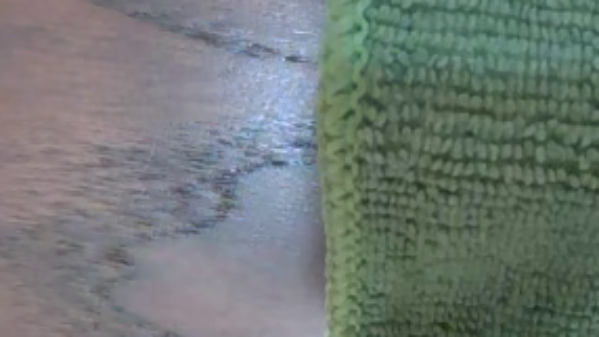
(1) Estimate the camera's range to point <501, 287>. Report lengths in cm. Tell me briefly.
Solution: In this image, the depth of point <501, 287> is roughly 7.9cm.
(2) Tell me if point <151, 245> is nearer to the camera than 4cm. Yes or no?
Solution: no
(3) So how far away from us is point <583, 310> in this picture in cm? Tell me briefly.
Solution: From the viewpoint of this photo, point <583, 310> is 7.7cm away.
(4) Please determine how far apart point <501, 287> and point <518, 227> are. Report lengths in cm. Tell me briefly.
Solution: The real-world distance between point <501, 287> and point <518, 227> is approximately 0.8cm.
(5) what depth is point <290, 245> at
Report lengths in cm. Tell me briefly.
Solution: The estimated depth of point <290, 245> from the camera is 9.1cm.
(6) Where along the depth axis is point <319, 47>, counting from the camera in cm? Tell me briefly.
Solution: Point <319, 47> is at a depth of 7.8cm.
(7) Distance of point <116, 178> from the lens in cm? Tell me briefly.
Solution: Point <116, 178> is at a depth of 9.4cm.
